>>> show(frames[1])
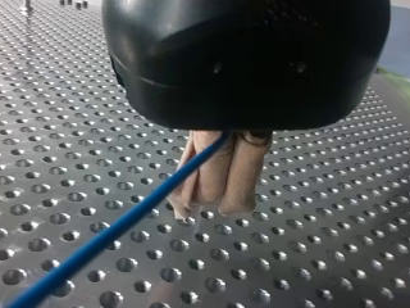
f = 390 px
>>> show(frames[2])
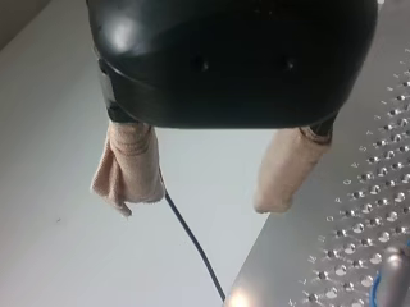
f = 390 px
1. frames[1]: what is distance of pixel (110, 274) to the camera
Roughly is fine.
0.17 m or so.
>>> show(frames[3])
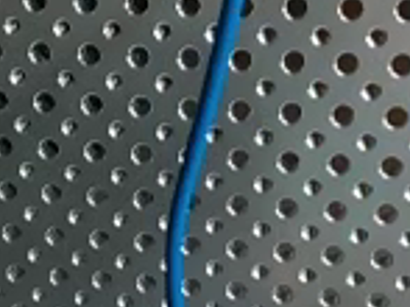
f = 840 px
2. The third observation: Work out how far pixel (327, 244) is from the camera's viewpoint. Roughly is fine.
It's about 0.34 m away.
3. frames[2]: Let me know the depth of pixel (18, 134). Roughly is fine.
It's roughly 1.67 m from the lens.
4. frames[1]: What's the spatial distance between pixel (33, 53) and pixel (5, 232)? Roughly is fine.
My estimate is 0.29 m.
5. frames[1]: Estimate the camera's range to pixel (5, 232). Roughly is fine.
Roughly 0.18 m from the viewpoint.
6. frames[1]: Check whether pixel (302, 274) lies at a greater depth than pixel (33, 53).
no
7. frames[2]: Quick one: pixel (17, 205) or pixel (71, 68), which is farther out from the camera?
Pixel (71, 68) is the farther one.
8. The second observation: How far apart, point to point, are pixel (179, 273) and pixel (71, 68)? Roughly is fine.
The distance is about 1.23 m.
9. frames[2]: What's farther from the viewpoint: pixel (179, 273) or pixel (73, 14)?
Pixel (73, 14) is further away.
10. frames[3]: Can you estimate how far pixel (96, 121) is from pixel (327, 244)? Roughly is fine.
That's roughly 0.11 m.
